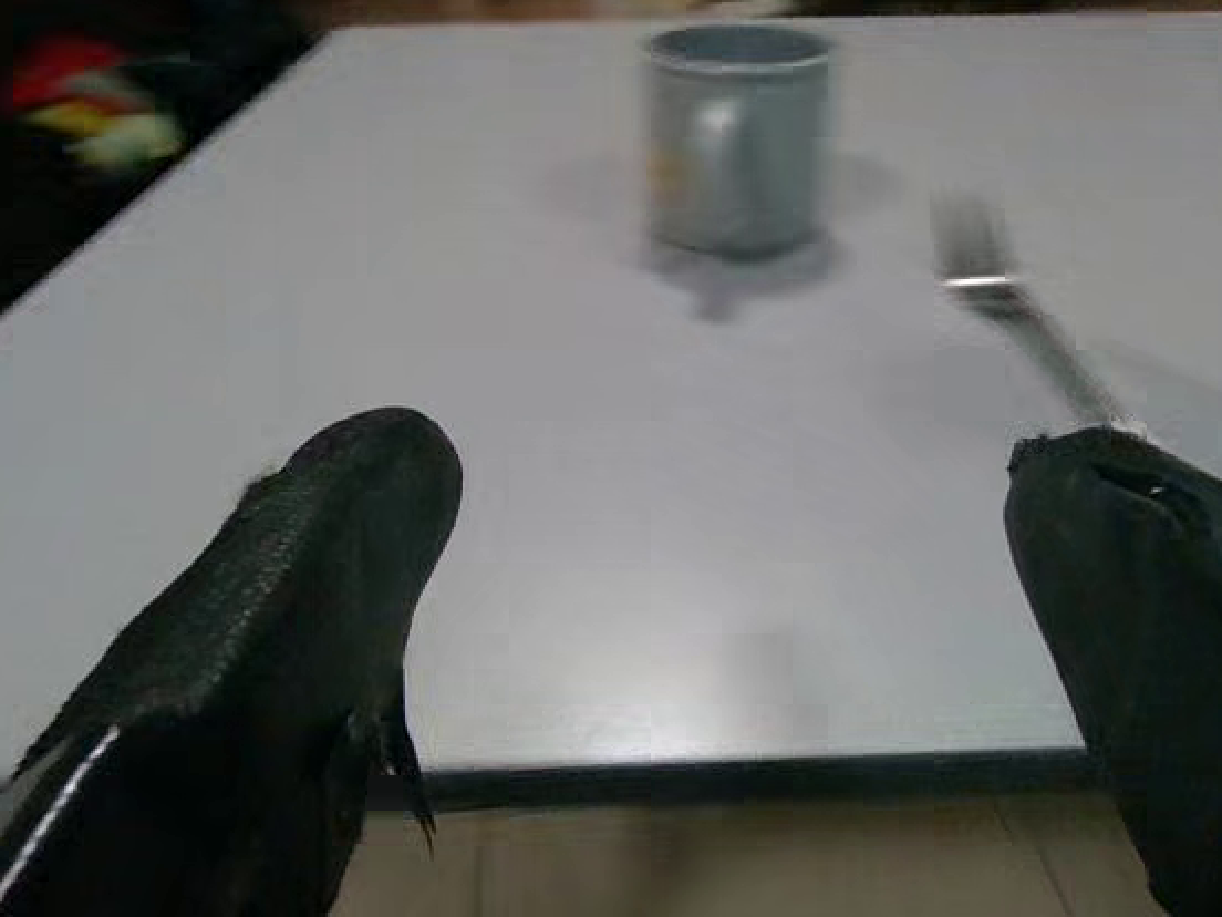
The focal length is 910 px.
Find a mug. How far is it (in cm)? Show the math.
Location: (738, 140)
Opposite edges: (647, 141), (822, 141)
Size in pixels = 822 - 647 = 175 px
Actual size: about 7.0 cm
Distance from the camera = focal length * actual size / size in pixels = 910 * 7.0 / 175 = 36.4 cm
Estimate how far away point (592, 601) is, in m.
0.225
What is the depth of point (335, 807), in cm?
7.1
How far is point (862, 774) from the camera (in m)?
0.191
